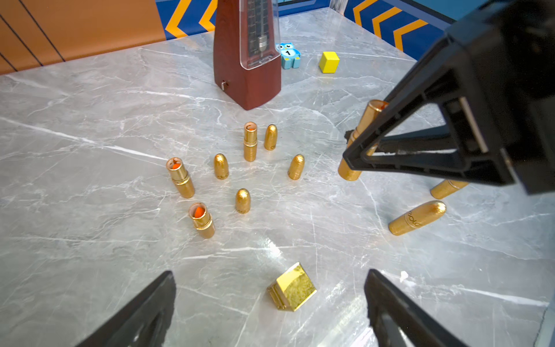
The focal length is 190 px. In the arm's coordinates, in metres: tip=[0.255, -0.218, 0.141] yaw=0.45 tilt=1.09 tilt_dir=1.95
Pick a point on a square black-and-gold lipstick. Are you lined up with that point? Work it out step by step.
Square black-and-gold lipstick: pixel (291, 287)
Going straight down, the gripper lands at: (256, 299)
Gap right in the picture ≈ 0.021 m
Gap up in the picture ≈ 0.003 m
Picture right, in the arm's axes = (cos(yaw), sin(yaw)) = (cos(0.45), sin(0.45)) = (0.900, 0.435)
Picture up, in the arm's axes = (-sin(yaw), cos(yaw)) = (-0.435, 0.900)
Move = gap right · picture right + gap up · picture up = 0.021 · (0.900, 0.435) + 0.003 · (-0.435, 0.900) = (0.018, 0.012) m
Goal = tip + move = (0.255, -0.218) + (0.018, 0.012) = (0.273, -0.206) m
Distance to move = √(0.018² + 0.012²) = 0.022 m
Lined up (within 0.02 m)? 0.022 ≥ 0.02, so no
